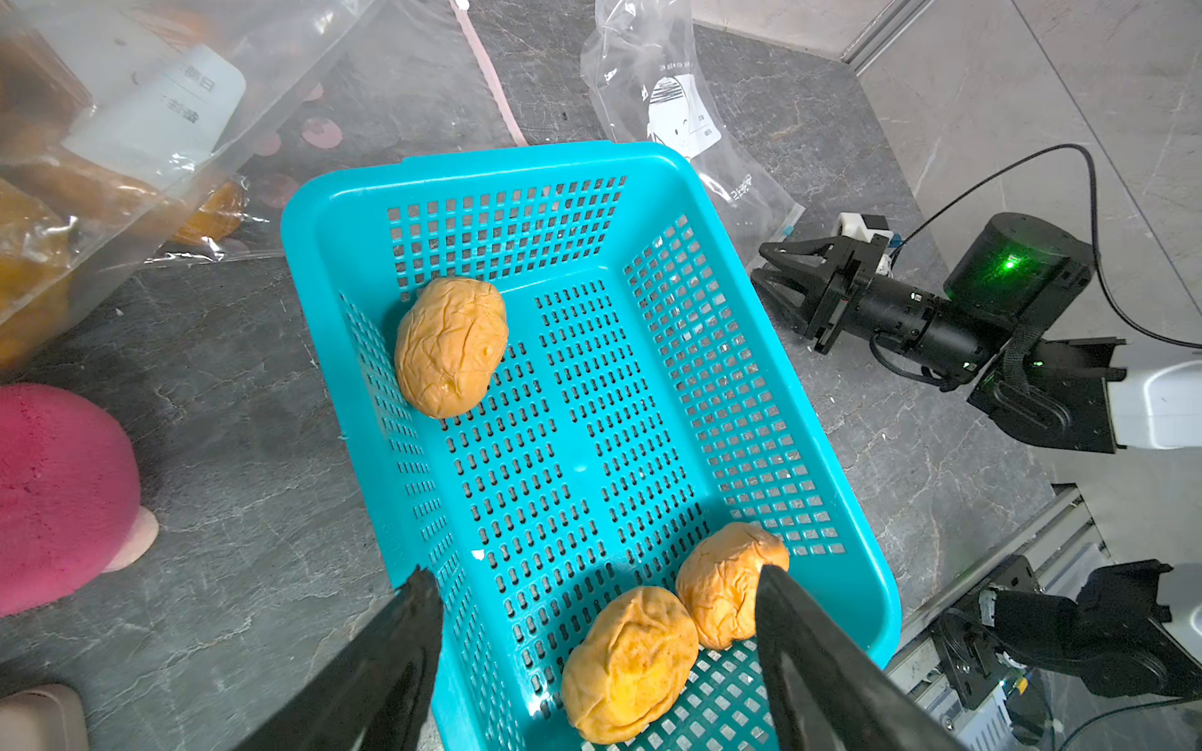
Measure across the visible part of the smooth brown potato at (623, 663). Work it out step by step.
Actual size ~ 6.1 cm
Opposite edges: (586, 636), (675, 700)
Size in the image = sqrt((675 - 586)**2 + (700 - 636)**2) = 110 px
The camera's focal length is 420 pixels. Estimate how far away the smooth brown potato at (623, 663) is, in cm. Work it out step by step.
Distance = focal length * actual size / size in the image = 420 * 6.1 / 110 = 23.3 cm
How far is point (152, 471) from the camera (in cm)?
22.7
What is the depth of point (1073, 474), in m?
0.61
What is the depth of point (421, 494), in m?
0.22
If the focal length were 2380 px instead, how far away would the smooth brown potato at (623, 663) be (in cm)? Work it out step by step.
Distance = focal length * actual size / size in the image = 2380 * 6.1 / 110 = 132.0 cm
